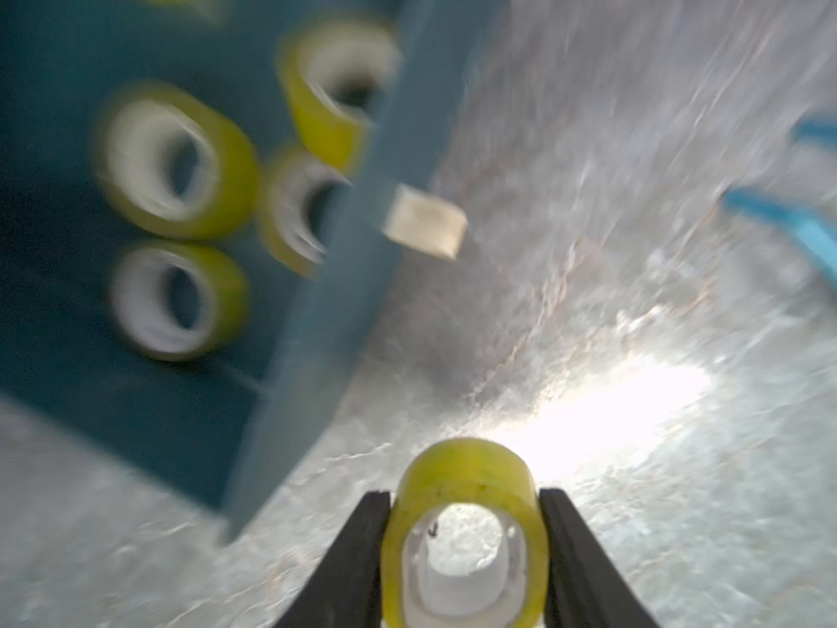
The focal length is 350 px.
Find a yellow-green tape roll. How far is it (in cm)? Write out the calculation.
Location: (156, 119)
Edges: (138, 226), (211, 109)
Size in pixels = √((211 − 138)² + (226 − 109)²) = 138 px
True size ≈ 4.9 cm
Depth = focal length × true size ÷ size in pixels = 350 × 4.9 ÷ 138 = 12.4 cm
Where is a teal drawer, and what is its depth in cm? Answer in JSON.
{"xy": [219, 422], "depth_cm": 12.6}
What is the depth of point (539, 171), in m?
0.136
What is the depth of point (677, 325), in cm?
13.9
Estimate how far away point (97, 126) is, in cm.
14.6
